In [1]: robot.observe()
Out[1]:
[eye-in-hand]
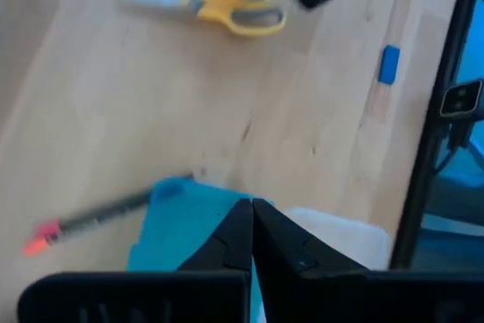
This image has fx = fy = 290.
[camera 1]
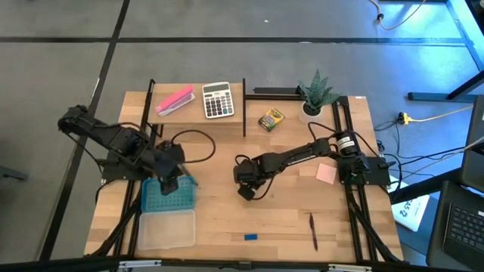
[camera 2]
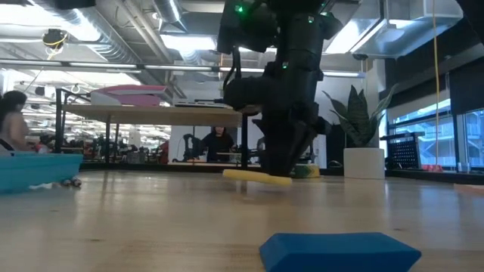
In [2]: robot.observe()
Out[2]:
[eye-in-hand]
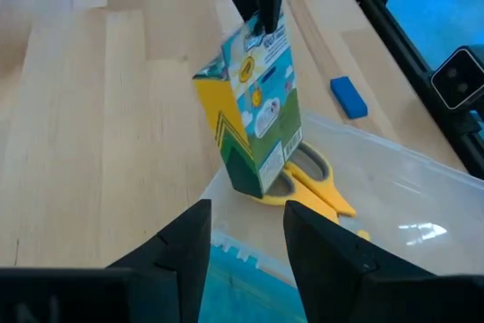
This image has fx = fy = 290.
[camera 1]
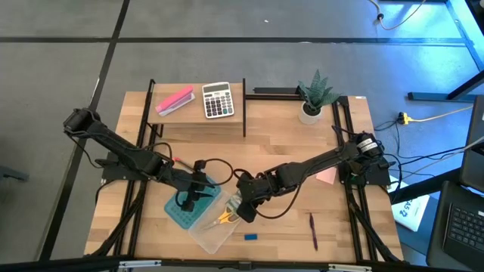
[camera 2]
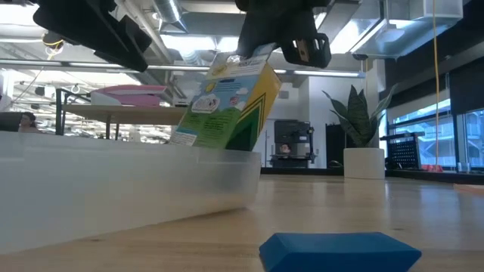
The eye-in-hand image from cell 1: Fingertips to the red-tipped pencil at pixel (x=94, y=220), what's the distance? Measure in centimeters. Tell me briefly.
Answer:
My estimate: 24.2 cm.
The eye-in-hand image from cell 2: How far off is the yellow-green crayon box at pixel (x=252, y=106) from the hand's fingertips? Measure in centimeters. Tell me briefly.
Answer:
8.6 cm away.
